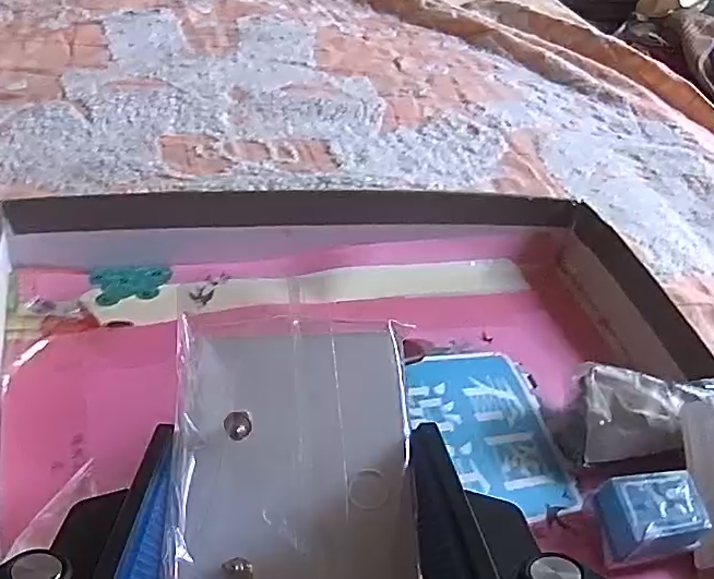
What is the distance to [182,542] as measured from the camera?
0.341ft

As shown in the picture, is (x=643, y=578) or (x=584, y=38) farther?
(x=584, y=38)

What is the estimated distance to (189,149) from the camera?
37.5 cm

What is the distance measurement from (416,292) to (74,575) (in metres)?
0.26

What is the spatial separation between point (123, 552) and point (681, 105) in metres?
0.71

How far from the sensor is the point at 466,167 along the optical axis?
43.3 centimetres

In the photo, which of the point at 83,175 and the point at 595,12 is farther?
the point at 595,12

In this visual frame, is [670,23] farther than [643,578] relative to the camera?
Yes

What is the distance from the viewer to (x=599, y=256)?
348mm

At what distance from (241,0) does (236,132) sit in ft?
0.86

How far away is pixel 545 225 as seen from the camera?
0.36m

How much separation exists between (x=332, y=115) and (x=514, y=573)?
398 mm

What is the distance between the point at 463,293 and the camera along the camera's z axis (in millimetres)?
330

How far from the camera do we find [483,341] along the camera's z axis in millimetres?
308

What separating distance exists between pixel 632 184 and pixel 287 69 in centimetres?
27.6

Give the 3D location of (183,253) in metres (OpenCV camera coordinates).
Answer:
(-0.078, -0.016, 0.296)

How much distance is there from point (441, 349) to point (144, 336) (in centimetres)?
12.7

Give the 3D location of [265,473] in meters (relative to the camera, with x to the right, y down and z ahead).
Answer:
(-0.015, 0.031, 0.110)

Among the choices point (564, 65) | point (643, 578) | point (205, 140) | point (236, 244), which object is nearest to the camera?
point (643, 578)

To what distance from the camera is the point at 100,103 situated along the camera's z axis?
0.39m

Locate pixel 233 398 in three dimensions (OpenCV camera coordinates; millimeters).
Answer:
(-22, 19, 117)

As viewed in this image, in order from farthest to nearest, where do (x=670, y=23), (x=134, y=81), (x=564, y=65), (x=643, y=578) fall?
(x=670, y=23), (x=564, y=65), (x=134, y=81), (x=643, y=578)

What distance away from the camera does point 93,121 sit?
1.230 feet
